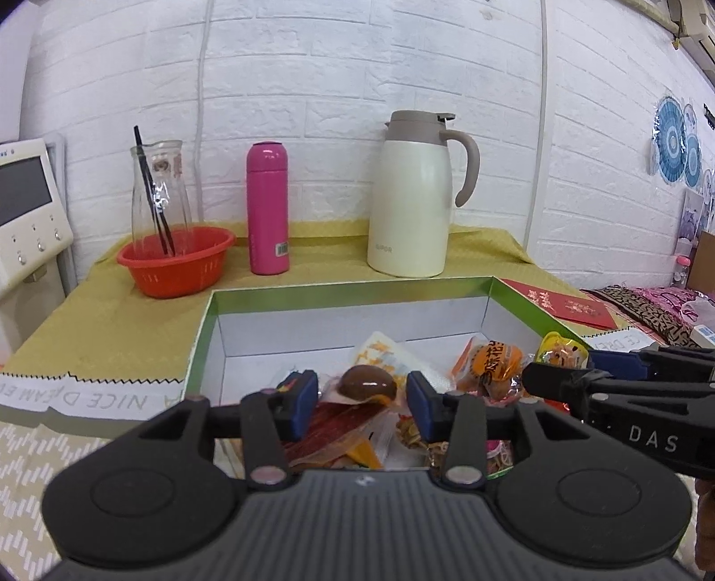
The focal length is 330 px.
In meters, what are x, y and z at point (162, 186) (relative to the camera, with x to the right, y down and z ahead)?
(-0.275, -0.149, 0.365)

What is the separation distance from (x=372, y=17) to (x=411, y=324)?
0.52 metres

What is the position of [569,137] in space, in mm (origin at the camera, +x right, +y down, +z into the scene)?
(463, -367, 599)

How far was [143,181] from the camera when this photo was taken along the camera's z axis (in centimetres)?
34.2

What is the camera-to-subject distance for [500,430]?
0.09m

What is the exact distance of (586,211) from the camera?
694 millimetres

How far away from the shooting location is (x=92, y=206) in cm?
43.5

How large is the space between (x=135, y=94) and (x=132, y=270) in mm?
322

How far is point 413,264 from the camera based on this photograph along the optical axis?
51.1 centimetres

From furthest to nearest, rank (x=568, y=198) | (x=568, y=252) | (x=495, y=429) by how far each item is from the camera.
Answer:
(x=568, y=252) > (x=568, y=198) > (x=495, y=429)

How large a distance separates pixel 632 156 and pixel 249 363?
1045mm

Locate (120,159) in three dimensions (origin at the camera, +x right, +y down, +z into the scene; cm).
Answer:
(-43.2, -24.0, 42.2)

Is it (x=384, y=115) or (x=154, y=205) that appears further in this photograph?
(x=384, y=115)

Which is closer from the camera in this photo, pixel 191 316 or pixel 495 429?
pixel 495 429

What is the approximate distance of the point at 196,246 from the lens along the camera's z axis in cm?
48.0

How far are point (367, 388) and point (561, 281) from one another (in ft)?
1.81

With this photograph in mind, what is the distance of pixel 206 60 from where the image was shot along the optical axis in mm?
397

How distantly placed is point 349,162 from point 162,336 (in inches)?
15.85

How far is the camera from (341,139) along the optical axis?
516mm

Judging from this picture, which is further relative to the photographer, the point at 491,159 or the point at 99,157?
the point at 491,159

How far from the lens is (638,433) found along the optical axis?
81mm

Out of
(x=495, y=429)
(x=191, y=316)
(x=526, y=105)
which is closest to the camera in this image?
(x=495, y=429)

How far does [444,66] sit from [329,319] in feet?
1.68
